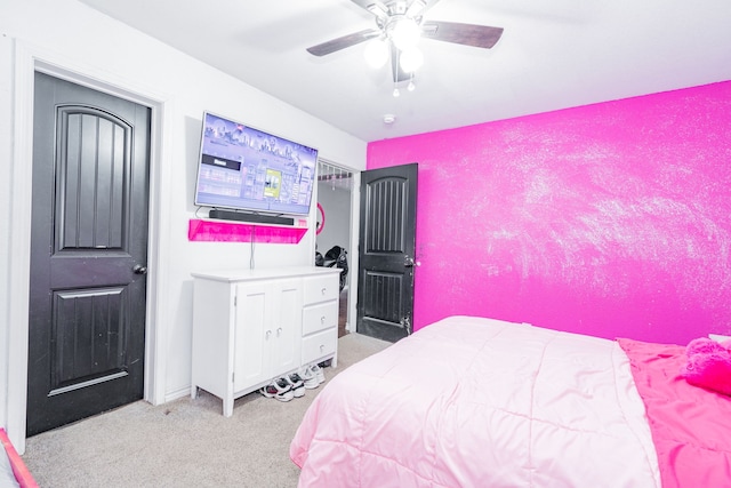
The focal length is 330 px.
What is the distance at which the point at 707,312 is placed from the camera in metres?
2.43

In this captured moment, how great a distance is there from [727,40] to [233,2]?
2859mm

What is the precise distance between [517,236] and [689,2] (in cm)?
191

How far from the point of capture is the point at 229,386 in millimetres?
2066

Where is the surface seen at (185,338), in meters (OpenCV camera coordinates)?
(-1.28, 0.68, 2.33)

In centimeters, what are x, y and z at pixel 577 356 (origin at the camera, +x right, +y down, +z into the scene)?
(100, 53, 154)

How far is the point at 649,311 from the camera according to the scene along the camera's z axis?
2.62 meters

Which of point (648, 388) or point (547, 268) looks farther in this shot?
point (547, 268)

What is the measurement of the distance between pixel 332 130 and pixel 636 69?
261 centimetres

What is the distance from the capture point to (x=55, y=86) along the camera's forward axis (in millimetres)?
1793

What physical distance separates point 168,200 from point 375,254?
7.35 ft

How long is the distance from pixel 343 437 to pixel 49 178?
2.03m

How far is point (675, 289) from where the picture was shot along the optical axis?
2.53 metres

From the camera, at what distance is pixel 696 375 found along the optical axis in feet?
3.95

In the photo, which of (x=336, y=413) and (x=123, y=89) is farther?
(x=123, y=89)

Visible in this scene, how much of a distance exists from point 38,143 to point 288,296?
1643 millimetres

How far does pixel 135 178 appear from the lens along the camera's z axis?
6.99ft

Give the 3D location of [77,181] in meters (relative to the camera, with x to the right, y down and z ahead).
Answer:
(-1.66, -0.36, 1.88)

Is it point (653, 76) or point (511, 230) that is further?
point (511, 230)

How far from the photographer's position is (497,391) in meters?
1.15

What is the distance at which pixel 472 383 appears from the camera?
1218mm

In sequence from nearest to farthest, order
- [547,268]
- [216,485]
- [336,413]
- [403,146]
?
[336,413], [216,485], [547,268], [403,146]

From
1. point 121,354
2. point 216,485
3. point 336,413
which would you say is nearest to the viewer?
point 336,413
